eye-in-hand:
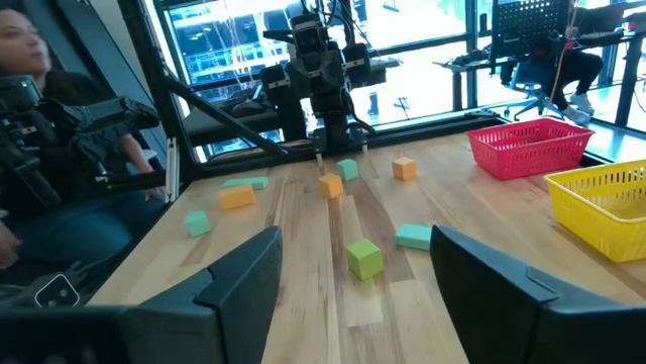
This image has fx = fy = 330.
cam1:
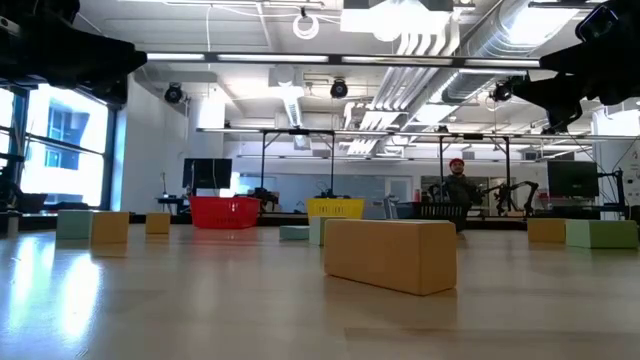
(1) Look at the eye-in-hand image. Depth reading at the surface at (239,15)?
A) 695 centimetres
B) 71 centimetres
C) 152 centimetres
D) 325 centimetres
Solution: D)
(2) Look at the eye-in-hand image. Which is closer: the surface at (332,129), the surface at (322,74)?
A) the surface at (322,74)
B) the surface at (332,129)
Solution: A)
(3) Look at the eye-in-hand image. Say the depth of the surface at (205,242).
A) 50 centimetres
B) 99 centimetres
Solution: A)
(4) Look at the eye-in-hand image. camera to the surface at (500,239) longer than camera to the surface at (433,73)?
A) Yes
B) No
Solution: B)
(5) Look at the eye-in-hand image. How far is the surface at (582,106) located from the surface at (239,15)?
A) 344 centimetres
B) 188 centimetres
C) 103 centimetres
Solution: A)
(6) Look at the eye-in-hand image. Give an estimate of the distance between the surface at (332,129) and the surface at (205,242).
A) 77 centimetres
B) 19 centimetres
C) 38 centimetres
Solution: C)
